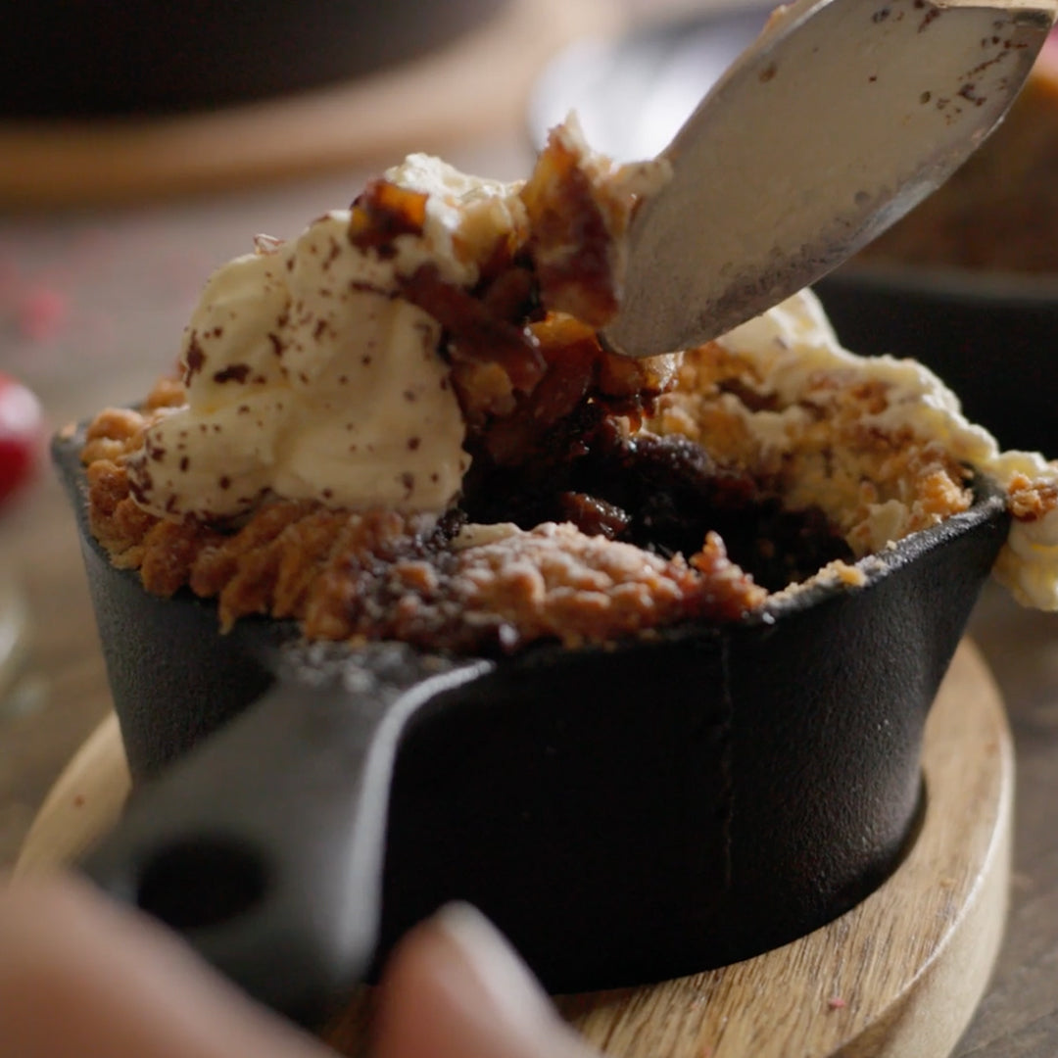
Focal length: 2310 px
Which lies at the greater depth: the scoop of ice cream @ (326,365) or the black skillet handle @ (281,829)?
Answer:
the scoop of ice cream
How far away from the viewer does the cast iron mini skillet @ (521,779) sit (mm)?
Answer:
264 mm
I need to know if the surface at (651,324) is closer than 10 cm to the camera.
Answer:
nope
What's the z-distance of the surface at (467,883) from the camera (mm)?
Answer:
272 mm
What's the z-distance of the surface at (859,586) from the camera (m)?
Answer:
0.267 m
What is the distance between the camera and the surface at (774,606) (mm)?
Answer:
263 mm
